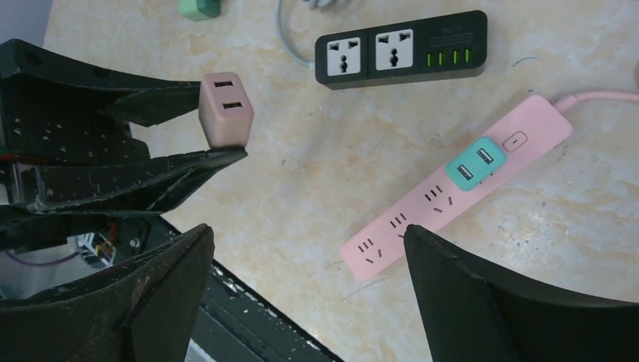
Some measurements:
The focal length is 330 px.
tcp to the pink power strip at pixel (533,128) along the approach axis, how far
Measure in m. A rough figure will do. Leave out the unit.
Answer:
0.12
How far is it, along the gripper's heading, from the fingertips to the black power strip at pixel (426,49)? Measure in m. A rough figure will do. Leave out the unit.
Answer:
0.20
How far is the black power strip at pixel (426,49) laterally from where the fingertips are? Measure in m. A rough figure will do. Leave out the unit. Use signs: + is right.
Answer:
+0.10
the plug at pixel (227,112) less than 0.25 metres from the end effector fingertips
True or false?
Answer:
true
How far left or right should I steer the arm to line up with the pink power strip at pixel (533,128)? Measure in m. A rough figure will do. Leave out the unit. Count right as positive.
Answer:
+0.18
